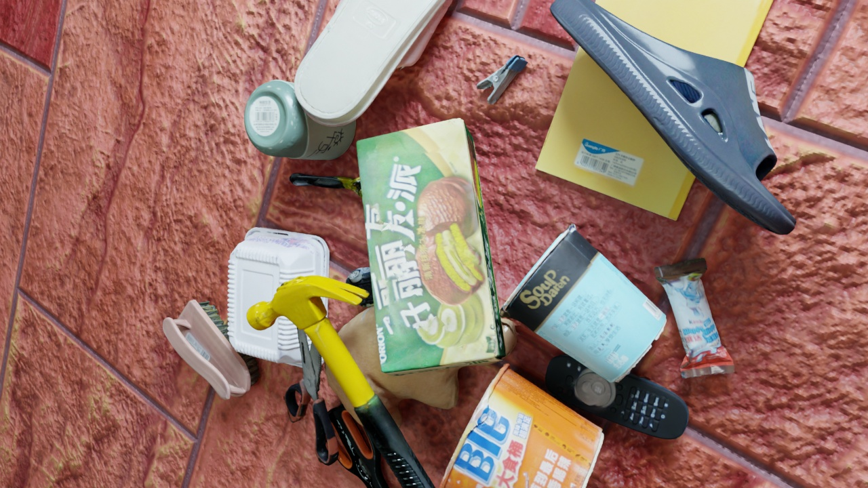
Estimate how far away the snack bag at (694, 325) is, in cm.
55.8
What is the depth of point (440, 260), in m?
0.587
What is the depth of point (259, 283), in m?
0.751
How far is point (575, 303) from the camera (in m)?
0.514
